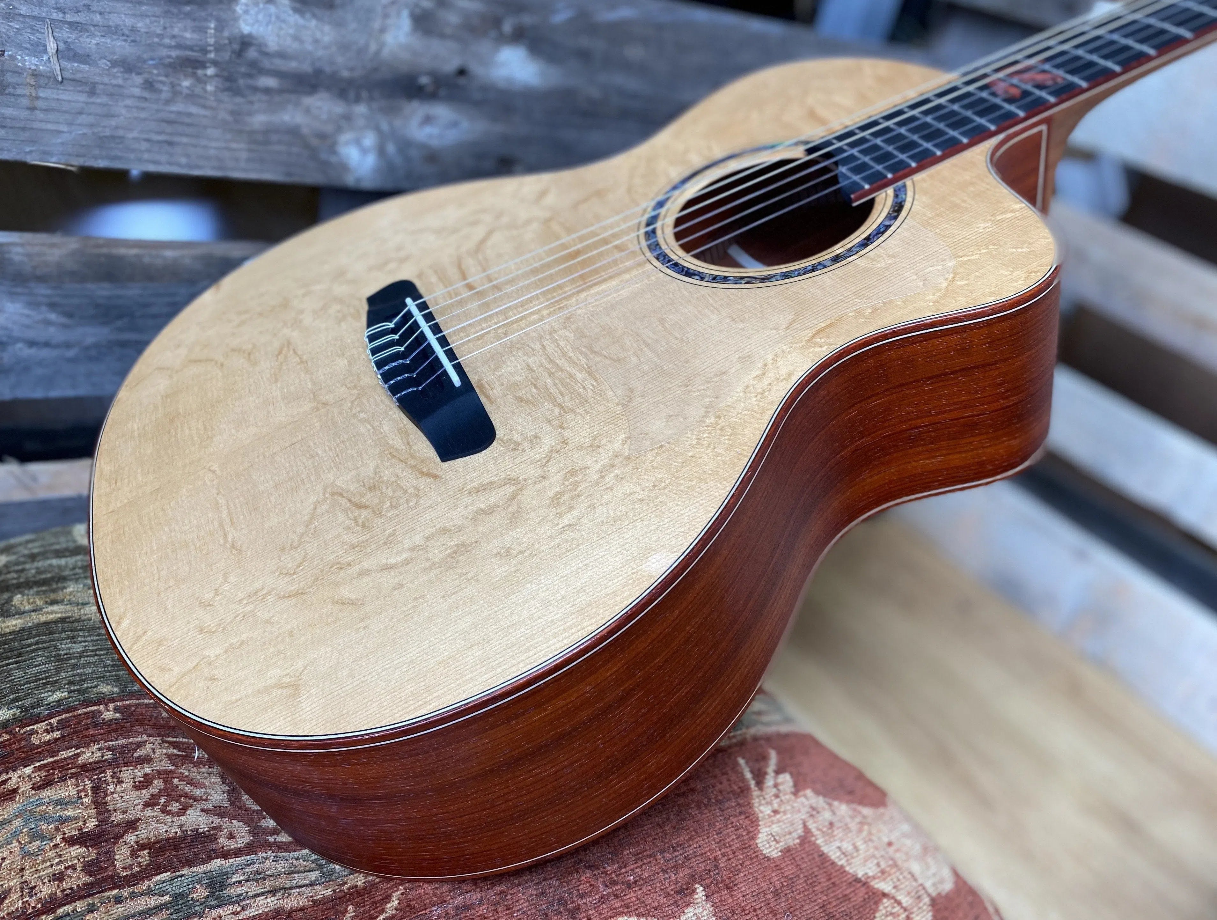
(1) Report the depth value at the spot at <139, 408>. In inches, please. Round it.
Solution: About 18 in.
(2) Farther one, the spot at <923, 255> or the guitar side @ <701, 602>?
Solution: The spot at <923, 255>.
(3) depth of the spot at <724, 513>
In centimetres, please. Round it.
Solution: About 40 cm.
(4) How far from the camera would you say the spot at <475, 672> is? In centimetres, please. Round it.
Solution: About 36 cm.
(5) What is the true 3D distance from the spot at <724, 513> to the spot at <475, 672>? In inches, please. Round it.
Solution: About 4 in.
